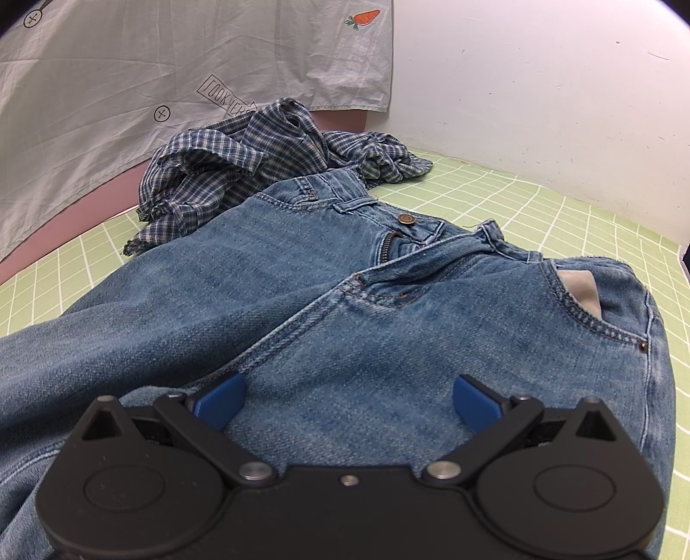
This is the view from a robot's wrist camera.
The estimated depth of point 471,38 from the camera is 0.39 m.
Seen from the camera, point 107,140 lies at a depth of 0.32 m.
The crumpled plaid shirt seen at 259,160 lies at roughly 0.29 m from the camera.
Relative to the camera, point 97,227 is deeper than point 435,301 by 0.17 m.
